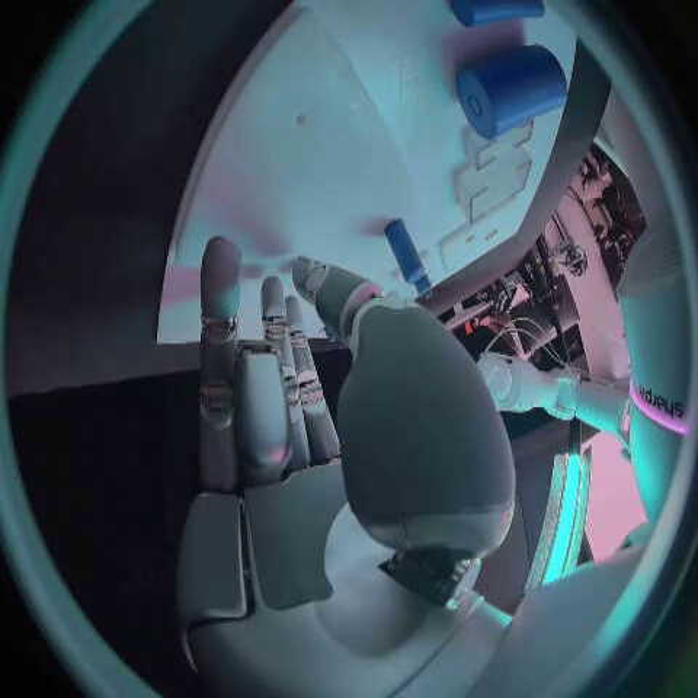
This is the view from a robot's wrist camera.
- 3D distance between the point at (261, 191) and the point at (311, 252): 64 millimetres
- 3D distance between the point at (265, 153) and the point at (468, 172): 151 millimetres
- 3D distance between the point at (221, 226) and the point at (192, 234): 17 millimetres
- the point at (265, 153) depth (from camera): 68 millimetres
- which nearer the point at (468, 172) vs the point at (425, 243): the point at (468, 172)
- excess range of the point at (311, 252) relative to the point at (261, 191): 61 millimetres
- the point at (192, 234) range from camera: 81 millimetres
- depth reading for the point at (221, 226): 87 millimetres
